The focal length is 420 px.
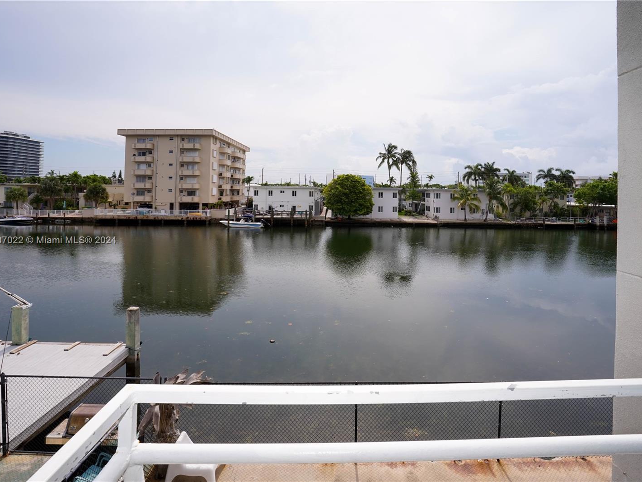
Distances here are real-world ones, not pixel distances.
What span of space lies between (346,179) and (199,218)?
19818 mm

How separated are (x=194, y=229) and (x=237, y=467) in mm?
48511

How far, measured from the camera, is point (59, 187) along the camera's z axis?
62517 mm

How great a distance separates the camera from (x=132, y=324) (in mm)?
11423

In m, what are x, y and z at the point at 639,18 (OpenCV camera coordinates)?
(1.86, -1.30, 2.41)

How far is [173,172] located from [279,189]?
49.0ft

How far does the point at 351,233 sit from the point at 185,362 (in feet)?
122

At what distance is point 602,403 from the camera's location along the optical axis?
10371 mm

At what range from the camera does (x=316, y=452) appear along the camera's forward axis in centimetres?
135

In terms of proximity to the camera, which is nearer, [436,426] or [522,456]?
[522,456]

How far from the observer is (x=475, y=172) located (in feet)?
209

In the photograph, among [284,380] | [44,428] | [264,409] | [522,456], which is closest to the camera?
[522,456]

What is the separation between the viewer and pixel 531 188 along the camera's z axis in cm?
6134

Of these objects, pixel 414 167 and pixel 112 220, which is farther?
pixel 414 167

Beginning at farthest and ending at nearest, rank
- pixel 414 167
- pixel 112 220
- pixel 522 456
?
pixel 414 167
pixel 112 220
pixel 522 456

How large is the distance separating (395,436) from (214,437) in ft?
12.0

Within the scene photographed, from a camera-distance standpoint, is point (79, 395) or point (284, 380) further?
point (284, 380)

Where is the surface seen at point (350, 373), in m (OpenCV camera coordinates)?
(0.84, 3.73, 11.86)

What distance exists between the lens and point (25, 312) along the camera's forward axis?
11948mm

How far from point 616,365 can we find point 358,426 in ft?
23.3

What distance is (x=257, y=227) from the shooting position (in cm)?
5213

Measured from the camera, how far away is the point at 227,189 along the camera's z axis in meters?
65.2

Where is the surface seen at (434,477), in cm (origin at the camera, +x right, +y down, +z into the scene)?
(97, 201, 356)
